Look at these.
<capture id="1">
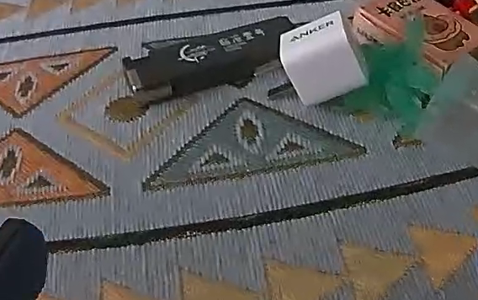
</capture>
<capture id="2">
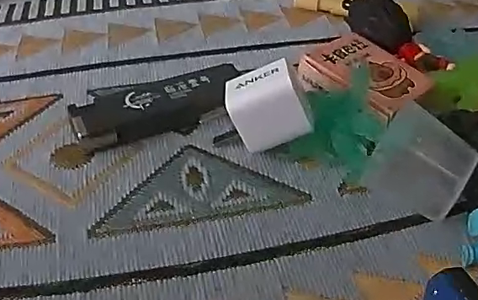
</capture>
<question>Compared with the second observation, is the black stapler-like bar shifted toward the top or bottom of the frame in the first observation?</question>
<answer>top</answer>
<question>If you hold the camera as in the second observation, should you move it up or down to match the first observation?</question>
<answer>down</answer>
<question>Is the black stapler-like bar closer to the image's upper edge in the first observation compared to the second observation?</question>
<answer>yes</answer>
